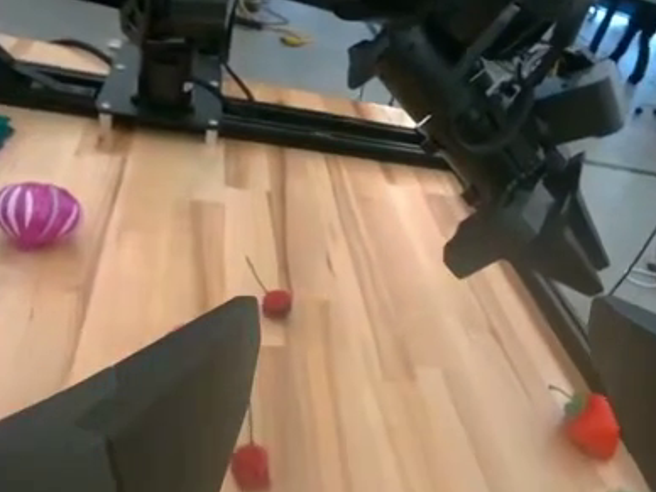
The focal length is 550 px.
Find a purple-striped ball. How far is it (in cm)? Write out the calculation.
Pixel: (34, 207)
Opposite edges: (36, 183), (36, 247)
Apparent size = 247 − 183 = 64 px
Actual size ≈ 4.6 cm
Distance from the camera = focal length × actual size ÷ apparent size = 550 × 4.6 ÷ 64 = 39.5 cm
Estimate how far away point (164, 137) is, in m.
0.586
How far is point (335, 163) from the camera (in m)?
0.654
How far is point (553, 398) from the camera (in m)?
0.435
